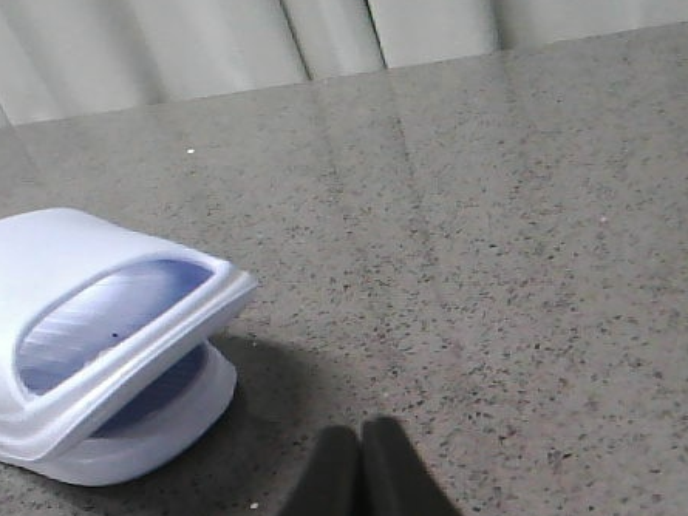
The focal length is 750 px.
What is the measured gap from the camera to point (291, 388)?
31.7 cm

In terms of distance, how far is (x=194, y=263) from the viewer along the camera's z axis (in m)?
0.27

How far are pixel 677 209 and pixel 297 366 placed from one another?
18.6cm

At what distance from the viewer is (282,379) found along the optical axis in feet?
1.06

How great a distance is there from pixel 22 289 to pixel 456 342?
0.16m

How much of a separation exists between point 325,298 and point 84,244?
128 millimetres

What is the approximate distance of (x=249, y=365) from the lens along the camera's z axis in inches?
13.36

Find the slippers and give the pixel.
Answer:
(64, 337)

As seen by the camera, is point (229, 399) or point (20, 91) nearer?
point (229, 399)

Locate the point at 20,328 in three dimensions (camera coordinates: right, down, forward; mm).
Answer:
(-99, 22, 235)

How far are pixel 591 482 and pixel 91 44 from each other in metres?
0.66

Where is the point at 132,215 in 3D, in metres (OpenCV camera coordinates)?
(-0.147, -0.029, 0.530)

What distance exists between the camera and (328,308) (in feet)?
1.18

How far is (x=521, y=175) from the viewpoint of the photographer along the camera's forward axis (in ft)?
1.36

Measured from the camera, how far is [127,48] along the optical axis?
28.95 inches

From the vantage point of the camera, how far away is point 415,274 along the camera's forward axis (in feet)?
1.19

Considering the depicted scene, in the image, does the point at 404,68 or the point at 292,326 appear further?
the point at 404,68

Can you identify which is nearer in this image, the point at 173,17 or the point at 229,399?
the point at 229,399
